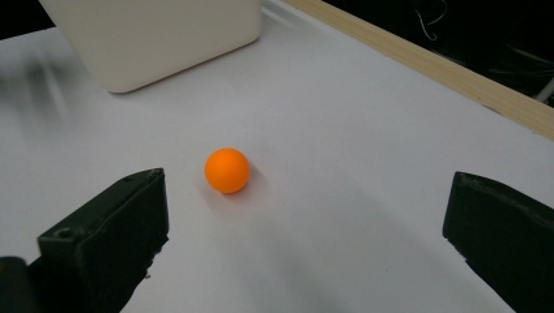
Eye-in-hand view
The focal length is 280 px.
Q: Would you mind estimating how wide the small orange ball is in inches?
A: 1.4 inches
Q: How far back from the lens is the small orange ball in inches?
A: 9.4 inches
